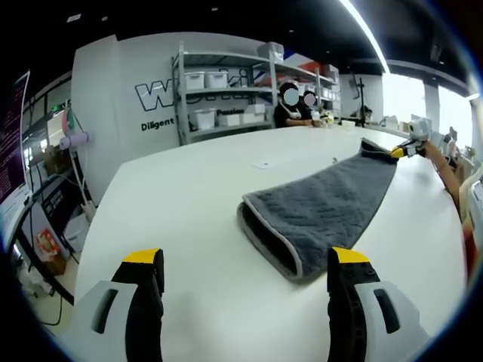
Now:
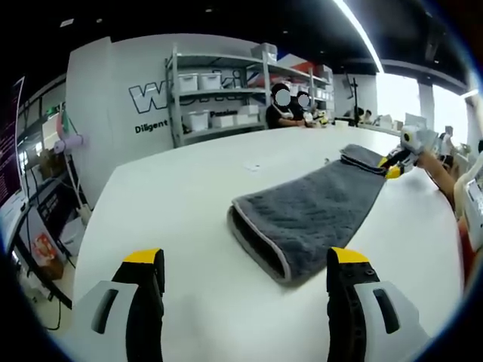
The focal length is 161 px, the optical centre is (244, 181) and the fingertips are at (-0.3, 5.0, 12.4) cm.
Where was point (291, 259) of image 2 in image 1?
[303, 256]
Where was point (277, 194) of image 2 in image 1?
[286, 192]
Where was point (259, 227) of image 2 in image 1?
[271, 223]
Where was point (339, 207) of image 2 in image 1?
[347, 205]
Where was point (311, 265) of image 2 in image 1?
[322, 261]
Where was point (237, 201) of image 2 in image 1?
[247, 197]
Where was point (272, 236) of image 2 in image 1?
[284, 232]
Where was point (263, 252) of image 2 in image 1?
[274, 249]
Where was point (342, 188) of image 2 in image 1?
[350, 187]
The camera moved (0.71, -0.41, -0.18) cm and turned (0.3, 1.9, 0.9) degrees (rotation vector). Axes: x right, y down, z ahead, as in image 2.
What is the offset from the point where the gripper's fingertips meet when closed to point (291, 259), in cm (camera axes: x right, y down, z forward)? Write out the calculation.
Same point in image 1: (303, 256)
Lens distortion: too large to triangulate
Estimated depth ≈ 13.9 cm
Right of the camera ≈ 4.6 cm
Down from the camera ≈ 7.7 cm
Offset = (right, down, depth) - fingertips = (4.6, 7.7, 13.9) - (-0.3, 5.0, 12.4) = (4.9, 2.7, 1.5) cm
Between the fingers? no
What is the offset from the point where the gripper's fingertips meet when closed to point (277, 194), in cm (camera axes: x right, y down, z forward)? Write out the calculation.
Same point in image 1: (286, 192)
Lens distortion: small
Corrected for the turn = (286, 192) rotated by (-0.3, -1.9, -0.9) degrees = (281, 192)
Shift in x = 281 - 277 = 4 px, too small to triangulate
Estimated depth ≈ 26.7 cm
Right of the camera ≈ 5.6 cm
Down from the camera ≈ 2.3 cm
Offset = (right, down, depth) - fingertips = (5.6, 2.3, 26.7) - (-0.3, 5.0, 12.4) = (5.9, -2.7, 14.3) cm
Between the fingers? no
